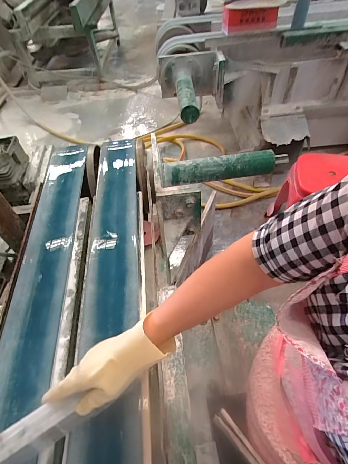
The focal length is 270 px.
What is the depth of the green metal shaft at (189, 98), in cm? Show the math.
Edge pixels: (183, 73), (191, 124)
Actual span: about 25.0 cm
Span in pixels = sqrt((191 - 183)^2 + (124 - 73)^2) = 52 px
Depth = focal length * actual span / span in pixels = 270 * 25.0 / 52 = 129.8 cm
